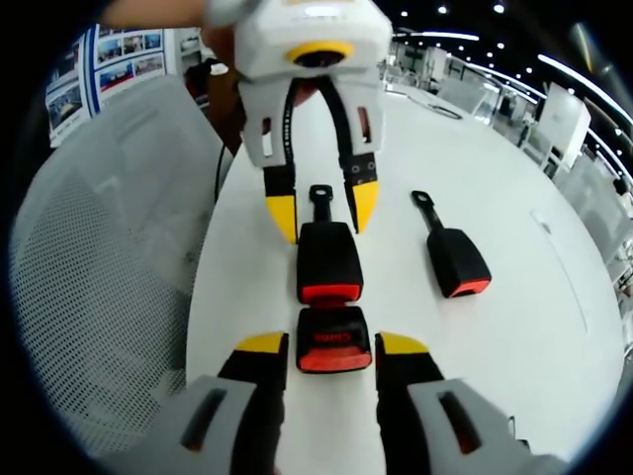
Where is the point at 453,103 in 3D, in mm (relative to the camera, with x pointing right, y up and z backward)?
(935, 1001, -1040)

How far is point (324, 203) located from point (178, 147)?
0.202m

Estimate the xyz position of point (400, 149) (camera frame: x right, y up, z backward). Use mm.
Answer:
(147, 178, -356)

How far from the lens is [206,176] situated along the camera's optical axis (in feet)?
0.836

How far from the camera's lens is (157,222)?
0.164m

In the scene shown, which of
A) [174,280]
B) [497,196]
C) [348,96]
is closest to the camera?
[348,96]

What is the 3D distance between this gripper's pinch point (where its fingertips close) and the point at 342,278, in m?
0.044

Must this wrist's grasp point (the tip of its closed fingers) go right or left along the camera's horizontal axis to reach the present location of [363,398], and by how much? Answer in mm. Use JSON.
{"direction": "right", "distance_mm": 25}

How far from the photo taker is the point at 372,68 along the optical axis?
0.101 meters

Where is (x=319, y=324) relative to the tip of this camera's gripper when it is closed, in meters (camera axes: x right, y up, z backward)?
(-0.006, 0.008, -0.004)

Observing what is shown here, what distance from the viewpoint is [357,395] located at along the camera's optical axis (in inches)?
4.76

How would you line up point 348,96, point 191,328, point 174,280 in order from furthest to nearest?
point 174,280 → point 191,328 → point 348,96

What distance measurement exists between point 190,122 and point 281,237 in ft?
0.732

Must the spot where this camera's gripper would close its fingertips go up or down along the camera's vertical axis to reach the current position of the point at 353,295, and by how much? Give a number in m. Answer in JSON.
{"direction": "up", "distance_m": 0.022}

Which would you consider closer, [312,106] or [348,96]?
[348,96]

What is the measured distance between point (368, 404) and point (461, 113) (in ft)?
4.354

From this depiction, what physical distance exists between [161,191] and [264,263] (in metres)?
0.141

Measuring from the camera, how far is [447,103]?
3.146ft

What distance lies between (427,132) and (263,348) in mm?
593

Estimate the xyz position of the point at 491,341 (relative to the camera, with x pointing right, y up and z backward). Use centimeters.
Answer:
(16.4, -9.7, -13.8)

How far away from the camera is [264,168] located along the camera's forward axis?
0.136 metres

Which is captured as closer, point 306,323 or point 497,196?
point 306,323

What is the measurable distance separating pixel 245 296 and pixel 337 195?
0.160m

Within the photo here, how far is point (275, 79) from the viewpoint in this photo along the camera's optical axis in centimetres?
9.9

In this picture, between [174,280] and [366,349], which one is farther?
[174,280]

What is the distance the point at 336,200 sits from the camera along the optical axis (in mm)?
248

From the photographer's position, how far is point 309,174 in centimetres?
28.1
